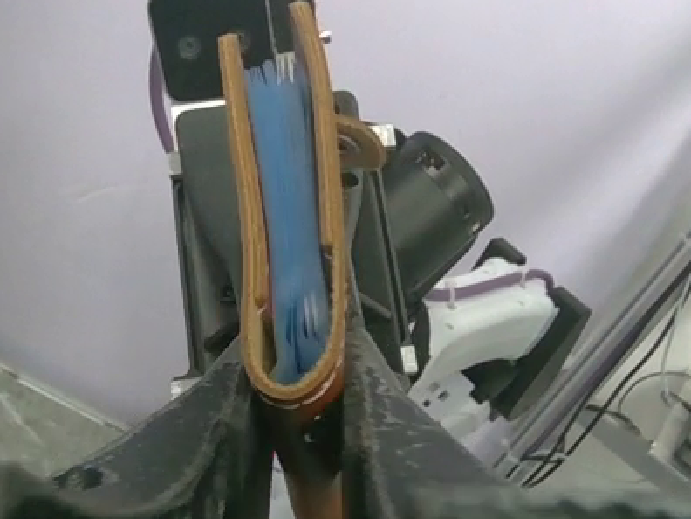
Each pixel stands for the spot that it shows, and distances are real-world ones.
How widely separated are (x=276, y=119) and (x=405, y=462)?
0.06m

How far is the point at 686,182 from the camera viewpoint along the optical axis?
79.3 centimetres

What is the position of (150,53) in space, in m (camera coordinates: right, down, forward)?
(-0.188, -0.199, 0.725)

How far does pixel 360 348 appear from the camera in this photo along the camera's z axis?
0.13 metres

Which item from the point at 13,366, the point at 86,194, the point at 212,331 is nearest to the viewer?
the point at 212,331

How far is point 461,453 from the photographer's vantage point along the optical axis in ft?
0.28

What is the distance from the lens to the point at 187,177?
0.23 m

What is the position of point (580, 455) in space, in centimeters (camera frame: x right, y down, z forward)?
(28.4, 23.7, 91.2)

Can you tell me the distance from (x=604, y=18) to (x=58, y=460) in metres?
0.68

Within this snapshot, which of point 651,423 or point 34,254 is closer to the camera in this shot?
point 34,254

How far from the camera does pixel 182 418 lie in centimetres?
9.6

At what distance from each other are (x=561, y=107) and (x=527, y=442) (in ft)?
1.20

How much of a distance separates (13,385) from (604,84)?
2.216 feet

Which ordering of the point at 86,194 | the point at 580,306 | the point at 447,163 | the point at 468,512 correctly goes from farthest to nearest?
the point at 86,194 > the point at 580,306 > the point at 447,163 > the point at 468,512

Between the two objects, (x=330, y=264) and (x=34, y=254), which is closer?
(x=330, y=264)

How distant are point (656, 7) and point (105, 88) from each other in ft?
1.78

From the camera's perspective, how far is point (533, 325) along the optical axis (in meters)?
0.55

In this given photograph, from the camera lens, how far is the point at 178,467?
0.08 m

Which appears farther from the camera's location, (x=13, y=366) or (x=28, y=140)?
(x=13, y=366)

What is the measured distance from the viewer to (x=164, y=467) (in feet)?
0.26

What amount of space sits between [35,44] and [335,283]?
0.71 meters

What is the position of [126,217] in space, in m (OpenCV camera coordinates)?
(-0.228, -0.043, 0.784)

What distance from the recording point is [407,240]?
333 millimetres
